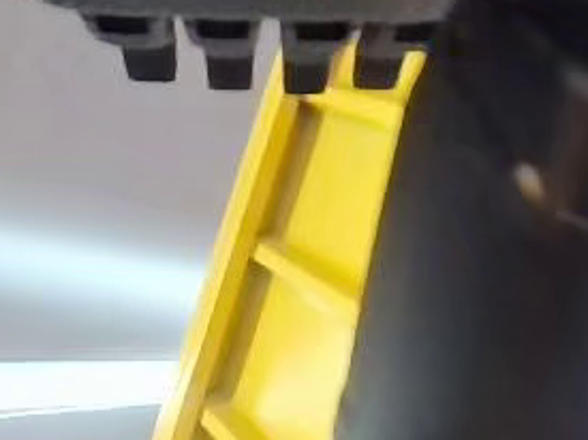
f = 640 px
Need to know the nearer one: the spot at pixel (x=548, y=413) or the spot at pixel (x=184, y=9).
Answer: the spot at pixel (x=548, y=413)
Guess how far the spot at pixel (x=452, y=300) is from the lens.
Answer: about 6.2 cm
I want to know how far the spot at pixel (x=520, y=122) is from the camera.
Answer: about 5.4 cm
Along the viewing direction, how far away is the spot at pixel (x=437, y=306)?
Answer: about 6.3 cm
